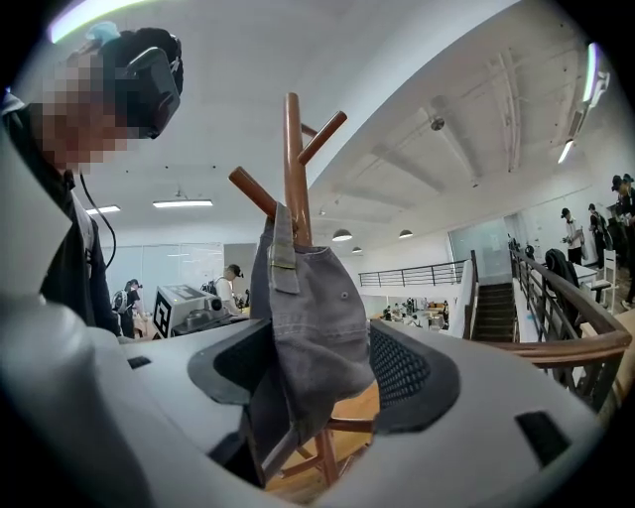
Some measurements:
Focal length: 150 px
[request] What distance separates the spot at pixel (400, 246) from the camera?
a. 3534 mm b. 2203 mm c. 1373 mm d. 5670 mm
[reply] d
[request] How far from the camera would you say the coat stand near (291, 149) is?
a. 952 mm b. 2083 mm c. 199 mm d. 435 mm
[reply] c
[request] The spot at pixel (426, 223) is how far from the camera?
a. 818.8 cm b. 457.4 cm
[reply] b
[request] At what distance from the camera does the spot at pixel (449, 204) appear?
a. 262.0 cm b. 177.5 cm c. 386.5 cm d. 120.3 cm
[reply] c
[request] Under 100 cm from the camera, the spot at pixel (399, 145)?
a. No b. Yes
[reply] a
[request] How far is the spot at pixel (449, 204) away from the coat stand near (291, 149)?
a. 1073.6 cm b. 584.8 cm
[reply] b
